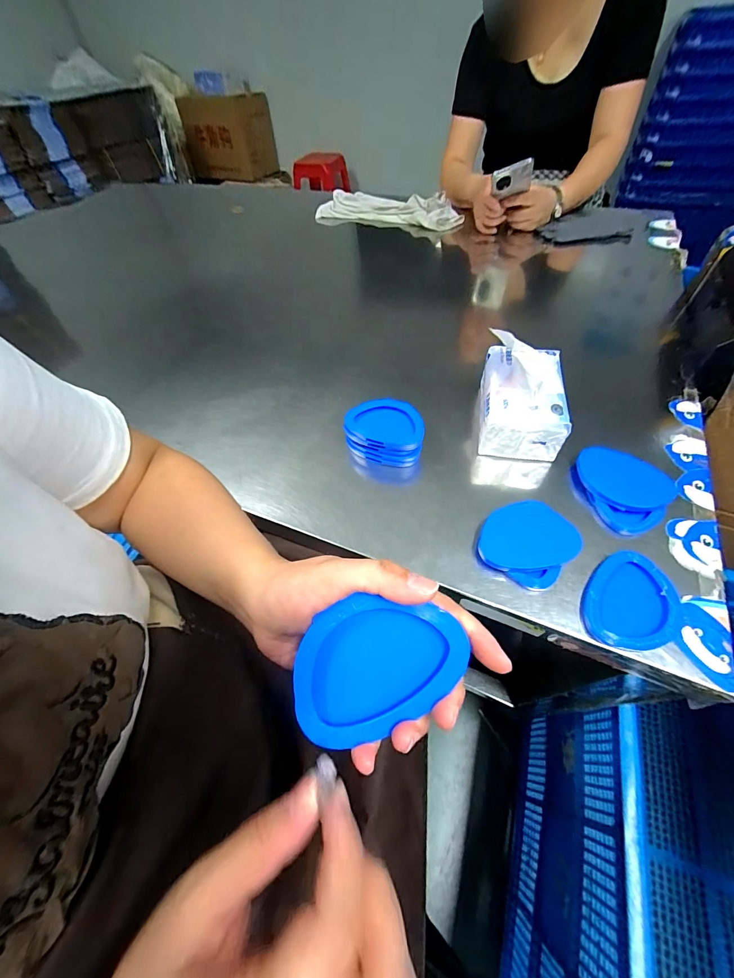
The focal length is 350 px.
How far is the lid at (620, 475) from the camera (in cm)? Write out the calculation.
Edge pixels: (576, 457), (669, 504)
True size ≈ 11.3 cm
Size in the image = √((669 − 576)² + (504 − 457)²) = 104 px
Distance = focal length × true size ÷ size in the image = 350 × 11.3 ÷ 104 = 38.0 cm
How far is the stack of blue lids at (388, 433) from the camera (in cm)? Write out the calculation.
Edge pixels: (344, 432), (425, 432)
True size ≈ 10.3 cm
Size in the image = 425 − 344 = 81 px
Distance = focal length × true size ÷ size in the image = 350 × 10.3 ÷ 81 = 44.5 cm
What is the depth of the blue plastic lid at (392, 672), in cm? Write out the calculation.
Edge pixels: (293, 663), (469, 662)
True size ≈ 9.3 cm
Size in the image = √((469 − 293)² + (663 − 662)²) = 176 px
Distance = focal length × true size ÷ size in the image = 350 × 9.3 ÷ 176 = 18.5 cm
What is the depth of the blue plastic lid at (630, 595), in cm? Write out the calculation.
Edge pixels: (579, 604), (680, 604)
True size ≈ 9.2 cm
Size in the image = 680 − 579 = 101 px
Distance = focal length × true size ÷ size in the image = 350 × 9.2 ÷ 101 = 31.9 cm
